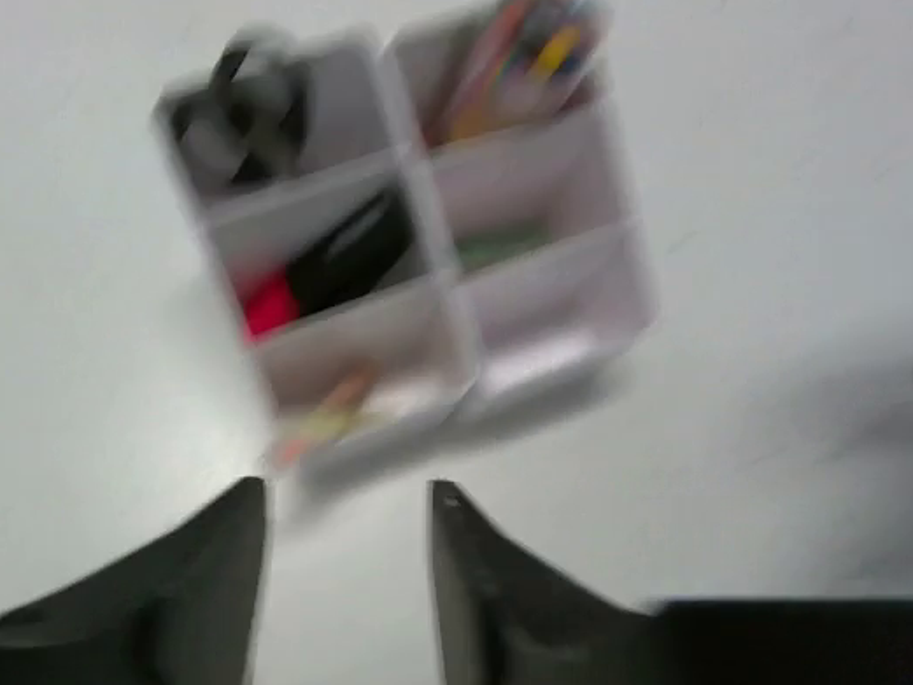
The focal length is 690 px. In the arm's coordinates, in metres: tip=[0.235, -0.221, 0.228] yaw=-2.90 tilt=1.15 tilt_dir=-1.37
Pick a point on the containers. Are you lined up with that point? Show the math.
Containers: pixel (542, 307)
Going straight down, the gripper lands at: (318, 558)
Gap right in the image ≈ 0.122 m
Gap up in the image ≈ 0.141 m
Image right, in the arm's axes = (cos(yaw), sin(yaw)) = (cos(-2.90), sin(-2.90)) = (-0.971, -0.239)
Image up, in the arm's axes = (-sin(yaw), cos(yaw)) = (0.239, -0.971)
Move = gap right × image right + gap up × image up = 0.122 × (-0.971, -0.239) + 0.141 × (0.239, -0.971) = (-0.085, -0.166) m
Goal = tip + move = (0.235, -0.221) + (-0.085, -0.166) = (0.150, -0.387) m
Distance to move = √((-0.085)² + (-0.166)²) = 0.186 m
Lined up (within 0.02 m)? 0.186 ≥ 0.02, so no
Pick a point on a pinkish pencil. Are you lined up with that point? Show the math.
Pinkish pencil: pixel (328, 414)
Going straight down, the gripper lands at: (318, 558)
Gap right in the image ≈ 0.003 m
Gap up in the image ≈ 0.073 m
Image right, in the arm's axes = (cos(yaw), sin(yaw)) = (cos(-2.90), sin(-2.90)) = (-0.971, -0.239)
Image up, in the arm's axes = (-sin(yaw), cos(yaw)) = (0.239, -0.971)
Move = gap right × image right + gap up × image up = 0.003 × (-0.971, -0.239) + 0.073 × (0.239, -0.971) = (0.015, -0.072) m
Goal = tip + move = (0.235, -0.221) + (0.015, -0.072) = (0.250, -0.293) m
Distance to move = √(0.015² + (-0.072)²) = 0.074 m
Lined up (within 0.02 m)? 0.074 ≥ 0.02, so no
